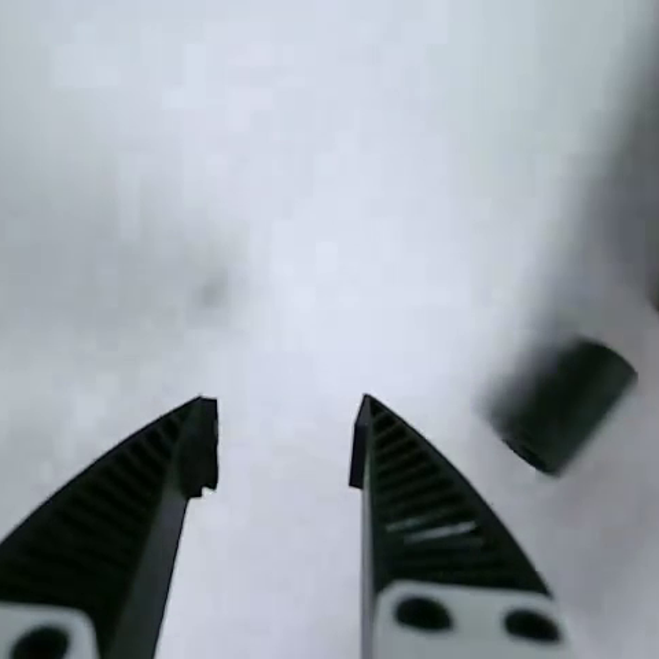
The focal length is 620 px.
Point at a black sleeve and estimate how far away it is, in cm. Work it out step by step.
Pixel: (564, 404)
Endpoints: (519, 456), (608, 348)
Apparent size = sqrt((608 - 519)^2 + (456 - 348)^2) = 140 px
True size ≈ 3.9 cm
Distance = focal length * true size / apparent size = 620 * 3.9 / 140 = 17.3 cm
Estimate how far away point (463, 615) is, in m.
0.075
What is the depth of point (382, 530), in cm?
9.2
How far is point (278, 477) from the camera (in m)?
0.169
